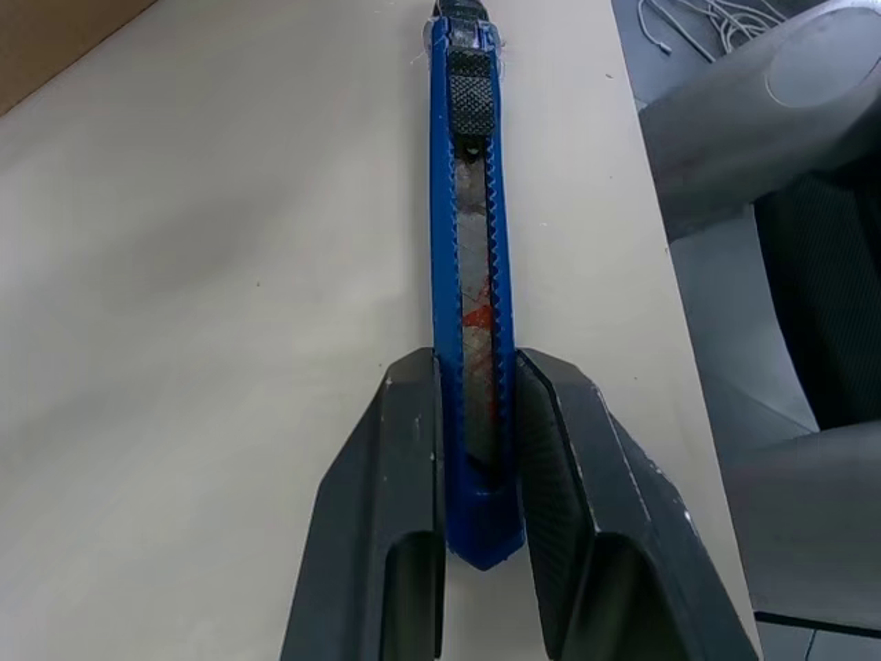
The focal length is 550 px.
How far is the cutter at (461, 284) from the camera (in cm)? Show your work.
Actual size ≈ 1.5 cm
Edge pixels: (431, 286), (510, 282)
Apparent size = sqrt((510 - 431)^2 + (286 - 282)^2) = 79 px
Depth = focal length * actual size / apparent size = 550 * 1.5 / 79 = 10.4 cm
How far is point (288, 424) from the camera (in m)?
0.097
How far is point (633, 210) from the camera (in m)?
0.121
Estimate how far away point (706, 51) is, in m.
1.031
